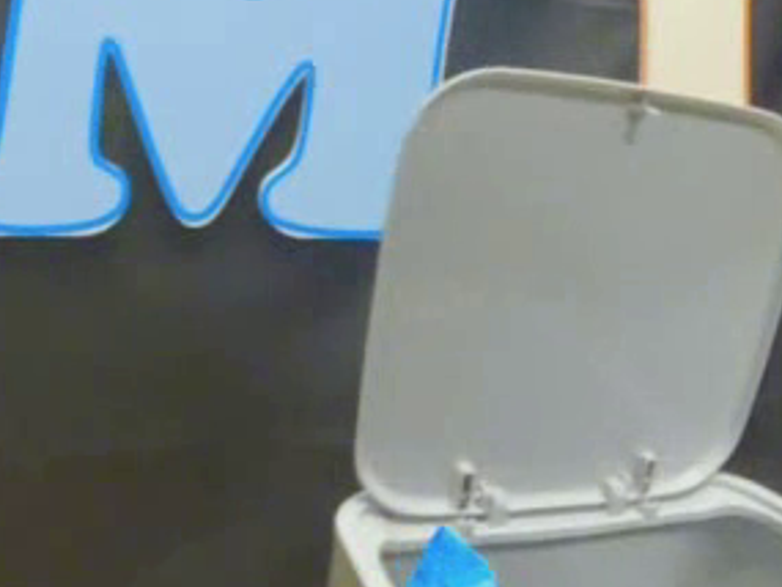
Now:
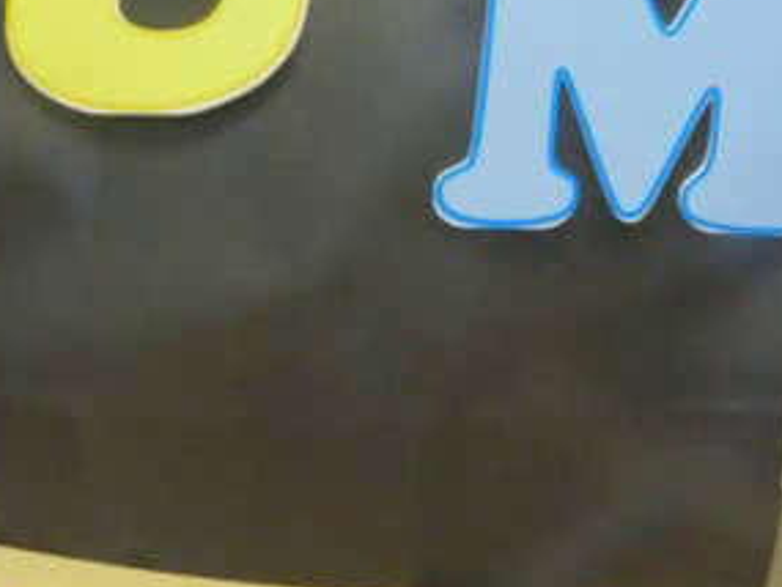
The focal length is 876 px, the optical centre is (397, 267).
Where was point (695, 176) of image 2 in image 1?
[279, 171]
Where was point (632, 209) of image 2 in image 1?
[198, 211]
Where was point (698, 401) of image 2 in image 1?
[285, 440]
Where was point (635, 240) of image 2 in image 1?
[208, 247]
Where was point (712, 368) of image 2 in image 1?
[300, 402]
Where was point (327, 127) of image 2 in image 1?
out of view
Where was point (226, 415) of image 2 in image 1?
out of view
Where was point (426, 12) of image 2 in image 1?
out of view
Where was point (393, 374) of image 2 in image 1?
out of view
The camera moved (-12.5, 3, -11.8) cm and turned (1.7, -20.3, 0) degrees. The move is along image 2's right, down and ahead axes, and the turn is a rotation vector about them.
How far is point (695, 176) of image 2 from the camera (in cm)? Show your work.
Match in image 1: (279, 171)
Lens distortion: too large to triangulate
Depth by eye ≈ 71.4 cm
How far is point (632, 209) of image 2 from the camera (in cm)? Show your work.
Match in image 1: (198, 211)
Lens distortion: too large to triangulate
Depth by eye ≈ 72.5 cm
